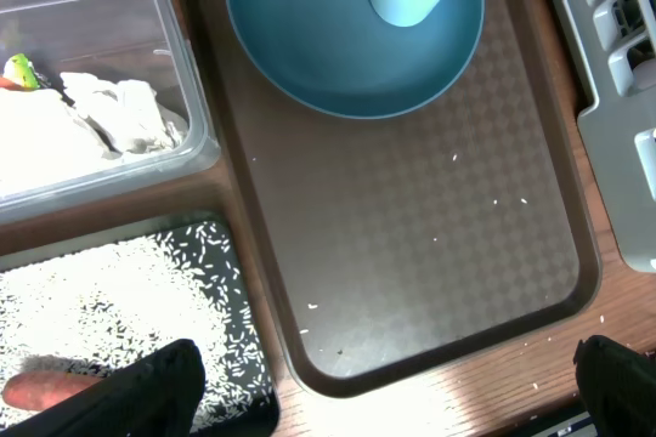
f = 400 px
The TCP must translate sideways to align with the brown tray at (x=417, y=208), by three centimetres right.
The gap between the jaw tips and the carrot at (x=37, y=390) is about thirty-two centimetres.
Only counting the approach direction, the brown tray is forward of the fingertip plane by twenty-five centimetres.
